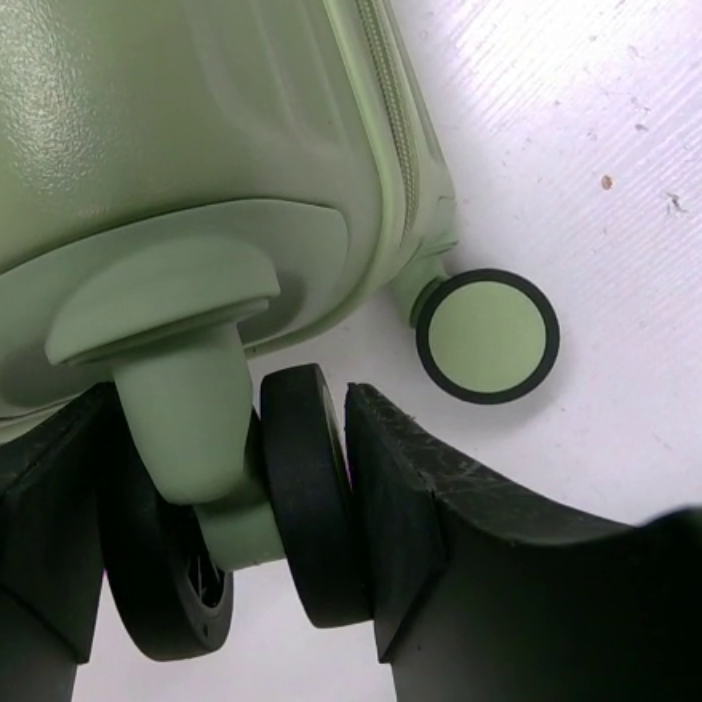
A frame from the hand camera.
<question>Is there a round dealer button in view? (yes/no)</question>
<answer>No.</answer>
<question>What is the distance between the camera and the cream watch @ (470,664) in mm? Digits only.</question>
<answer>No cream watch in view.</answer>
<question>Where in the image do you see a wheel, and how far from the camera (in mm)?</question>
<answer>(301,494), 117mm</answer>
